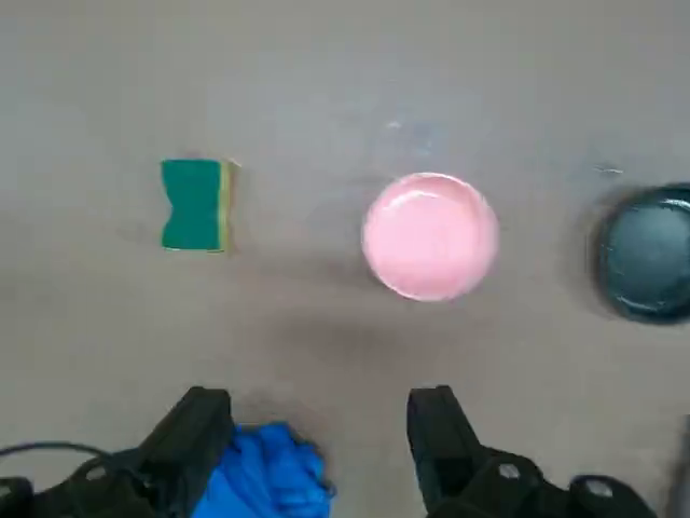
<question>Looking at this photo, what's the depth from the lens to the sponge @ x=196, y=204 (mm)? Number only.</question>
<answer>466</answer>
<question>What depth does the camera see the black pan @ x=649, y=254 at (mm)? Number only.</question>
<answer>499</answer>
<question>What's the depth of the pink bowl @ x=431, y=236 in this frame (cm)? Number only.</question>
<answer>48.2</answer>
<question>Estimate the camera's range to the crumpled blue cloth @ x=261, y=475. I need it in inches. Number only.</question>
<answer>19.3</answer>
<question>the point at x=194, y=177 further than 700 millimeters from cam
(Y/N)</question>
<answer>N.</answer>
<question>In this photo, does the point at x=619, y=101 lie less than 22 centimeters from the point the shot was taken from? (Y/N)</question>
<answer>N.</answer>
